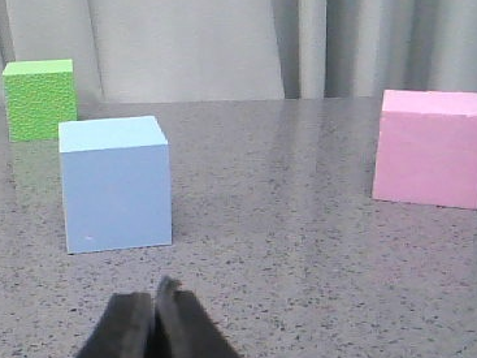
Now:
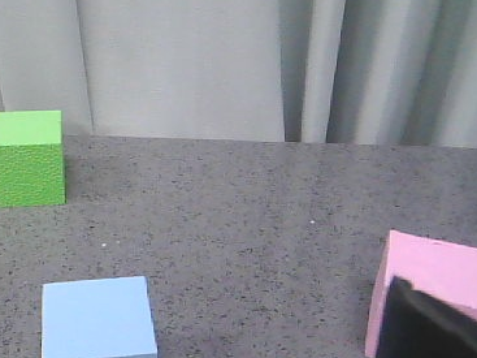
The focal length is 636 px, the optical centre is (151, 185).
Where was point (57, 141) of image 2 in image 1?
[70, 70]
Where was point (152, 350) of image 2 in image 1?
[163, 142]
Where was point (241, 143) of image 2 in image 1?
[243, 101]
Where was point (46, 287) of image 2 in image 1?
[62, 123]
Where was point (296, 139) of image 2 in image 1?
[296, 97]
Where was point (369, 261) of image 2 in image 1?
[371, 153]
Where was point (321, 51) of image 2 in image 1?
[311, 6]
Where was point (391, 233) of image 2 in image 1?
[387, 91]
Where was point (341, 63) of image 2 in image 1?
[331, 23]
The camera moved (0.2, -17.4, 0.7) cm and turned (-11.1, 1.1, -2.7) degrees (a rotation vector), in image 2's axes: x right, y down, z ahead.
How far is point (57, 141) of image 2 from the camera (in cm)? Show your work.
Same point in image 1: (70, 70)
Lens distortion: small
Without the rotation = (70, 70) rotated by (11.1, -1.1, 2.7) degrees = (61, -68)
Disparity in y = -68 - 141 = -209 px
Pixels from centre = -68 - 185 = -253 px
Depth = (focal length · move down - pixels from centre · move ahead) / disparity = (636 · (-17.4) - (-253) · 0.7) / (-209) = (-11066.4 - (-177.1)) / (-209) = -10889.3 / (-209) = 52.1 cm
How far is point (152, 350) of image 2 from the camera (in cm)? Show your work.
Same point in image 1: (163, 142)
Lens distortion: small
Without the rotation = (163, 142) rotated by (11.1, -1.1, 2.7) degrees = (156, 15)
Disparity in y = 15 - 350 = -335 px
Pixels from centre = 15 - 185 = -170 px
Depth = (focal length · move down - pixels from centre · move ahead) / disparity = (636 · (-17.4) - (-170) · 0.7) / (-335) = (-11066.4 - (-119)) / (-335) = -10947.4 / (-335) = 32.7 cm
